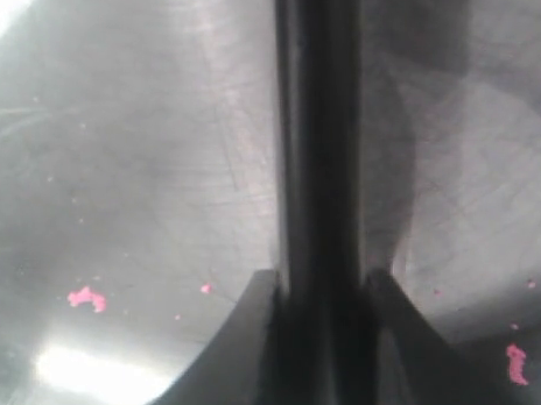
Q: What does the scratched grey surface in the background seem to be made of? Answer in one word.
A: Metal
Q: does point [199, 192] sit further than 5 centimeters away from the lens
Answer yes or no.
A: yes
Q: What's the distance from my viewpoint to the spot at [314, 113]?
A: 9.2 centimeters
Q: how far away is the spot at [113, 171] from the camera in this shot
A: 11.5 centimeters
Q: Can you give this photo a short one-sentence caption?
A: A dark rod-like object stands out against a scratched, shiny grey surface dotted with pink specks.
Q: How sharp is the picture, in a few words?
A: Rather blurry, with bright glare
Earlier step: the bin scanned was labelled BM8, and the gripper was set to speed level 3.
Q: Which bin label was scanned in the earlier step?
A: BM8
